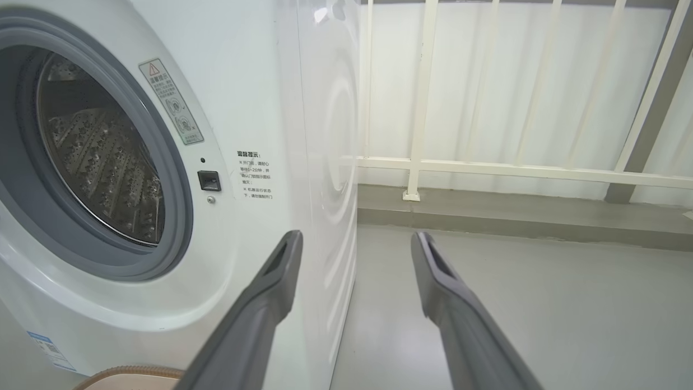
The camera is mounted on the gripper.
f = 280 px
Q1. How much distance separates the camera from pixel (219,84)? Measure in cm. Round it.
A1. About 22 cm

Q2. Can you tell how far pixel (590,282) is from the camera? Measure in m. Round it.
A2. About 0.80 m

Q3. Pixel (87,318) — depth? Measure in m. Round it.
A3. About 0.41 m

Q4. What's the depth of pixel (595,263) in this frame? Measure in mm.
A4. About 877 mm

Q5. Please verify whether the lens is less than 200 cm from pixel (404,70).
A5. Yep

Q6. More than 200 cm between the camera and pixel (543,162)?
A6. Nope

